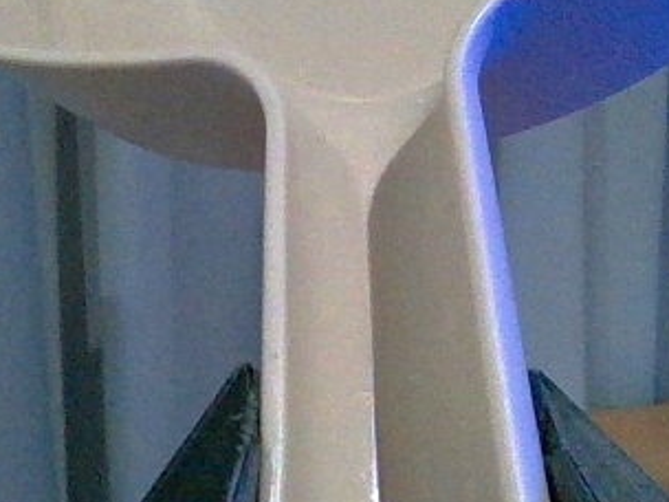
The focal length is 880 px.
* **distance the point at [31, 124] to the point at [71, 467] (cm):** 30
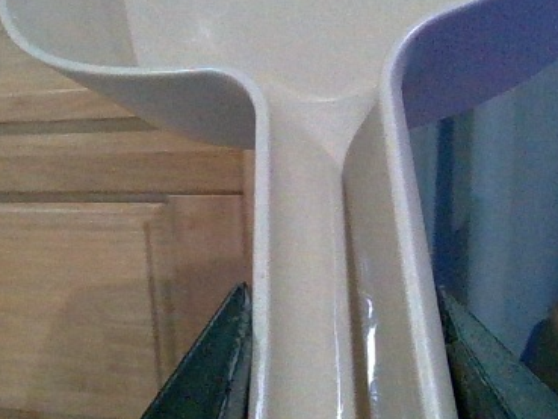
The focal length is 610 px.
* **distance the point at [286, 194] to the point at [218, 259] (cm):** 44
